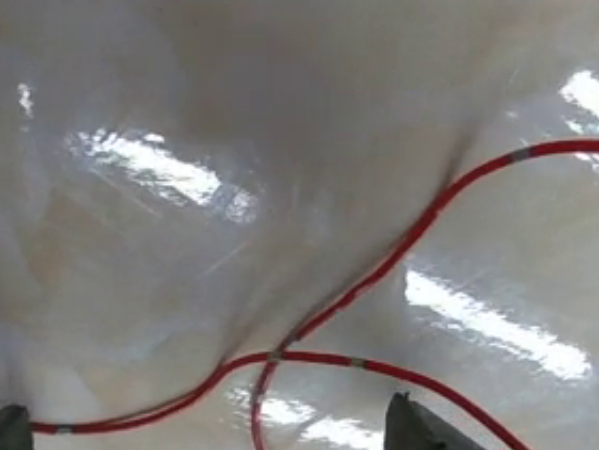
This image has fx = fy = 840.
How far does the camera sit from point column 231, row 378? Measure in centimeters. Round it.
Roughly 14 centimeters from the viewpoint.
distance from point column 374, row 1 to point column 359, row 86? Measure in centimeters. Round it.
I get 1 centimeter.
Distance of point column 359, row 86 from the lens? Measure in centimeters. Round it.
Around 11 centimeters.
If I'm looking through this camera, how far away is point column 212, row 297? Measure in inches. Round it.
I'd estimate 5 inches.
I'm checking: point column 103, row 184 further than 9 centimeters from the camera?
Yep.
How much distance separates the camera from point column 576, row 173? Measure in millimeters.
Looks like 123 millimeters.
